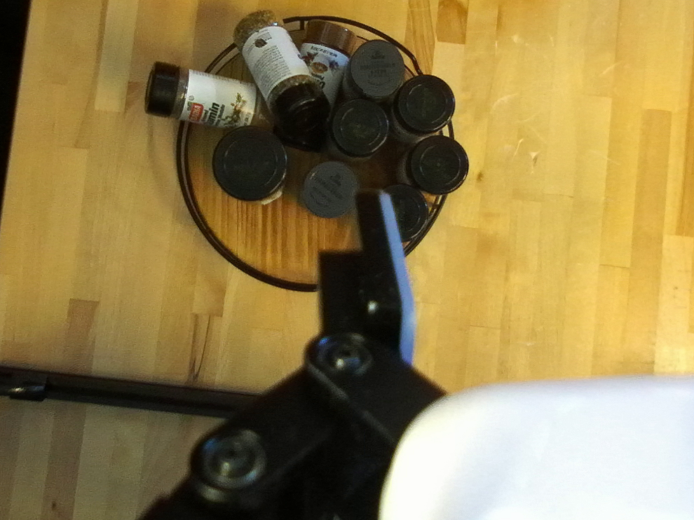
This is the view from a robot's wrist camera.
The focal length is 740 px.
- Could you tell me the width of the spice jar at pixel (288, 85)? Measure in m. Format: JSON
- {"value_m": 0.042}
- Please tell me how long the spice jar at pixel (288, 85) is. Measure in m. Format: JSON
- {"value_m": 0.131}
